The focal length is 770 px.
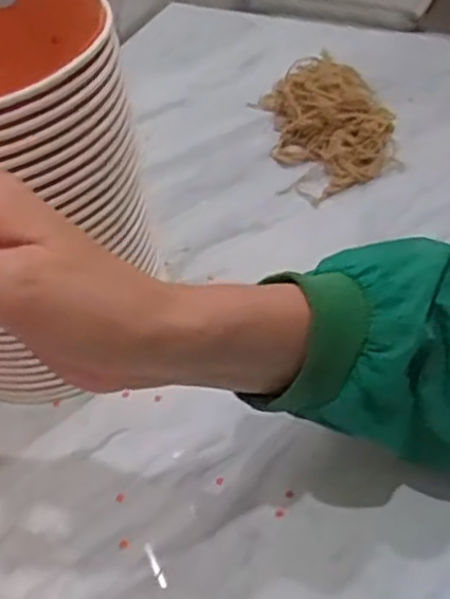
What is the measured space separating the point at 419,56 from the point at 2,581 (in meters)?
0.62

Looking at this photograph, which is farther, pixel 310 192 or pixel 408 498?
pixel 310 192

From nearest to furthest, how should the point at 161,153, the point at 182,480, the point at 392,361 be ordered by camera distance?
the point at 392,361 < the point at 182,480 < the point at 161,153

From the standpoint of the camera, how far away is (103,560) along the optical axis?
43.1 centimetres

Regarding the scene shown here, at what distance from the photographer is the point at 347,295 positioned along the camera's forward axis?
369 millimetres

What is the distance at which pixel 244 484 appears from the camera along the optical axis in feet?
1.51

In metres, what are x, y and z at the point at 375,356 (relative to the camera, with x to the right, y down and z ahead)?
(0.069, 0.026, 0.358)

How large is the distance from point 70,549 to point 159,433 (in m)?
0.09

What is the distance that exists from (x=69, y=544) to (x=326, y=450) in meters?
0.16

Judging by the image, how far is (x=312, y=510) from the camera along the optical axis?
17.38 inches

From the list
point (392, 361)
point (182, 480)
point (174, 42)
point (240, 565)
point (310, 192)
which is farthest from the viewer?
point (174, 42)

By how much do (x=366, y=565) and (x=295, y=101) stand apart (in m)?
0.43

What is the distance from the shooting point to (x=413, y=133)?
68.5 centimetres

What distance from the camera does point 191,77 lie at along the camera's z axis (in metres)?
0.79

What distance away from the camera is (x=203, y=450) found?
474mm

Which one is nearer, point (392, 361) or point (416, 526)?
point (392, 361)

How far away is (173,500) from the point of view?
0.45m

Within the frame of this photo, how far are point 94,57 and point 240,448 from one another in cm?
24.1

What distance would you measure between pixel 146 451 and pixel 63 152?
0.613 feet

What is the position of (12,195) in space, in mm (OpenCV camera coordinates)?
(-77, -38, 279)

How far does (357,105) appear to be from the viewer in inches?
26.84

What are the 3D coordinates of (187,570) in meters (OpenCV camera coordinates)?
(-0.021, 0.150, 0.421)

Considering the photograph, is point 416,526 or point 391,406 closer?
point 391,406
